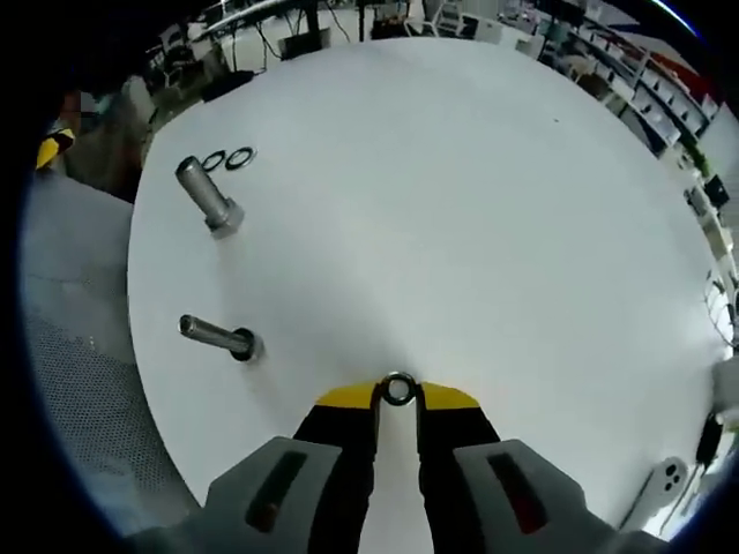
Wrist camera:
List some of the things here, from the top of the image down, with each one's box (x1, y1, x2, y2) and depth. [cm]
silver metal bolt: [176, 156, 244, 239], 14.8 cm
silver metal bolt: [179, 315, 262, 361], 11.3 cm

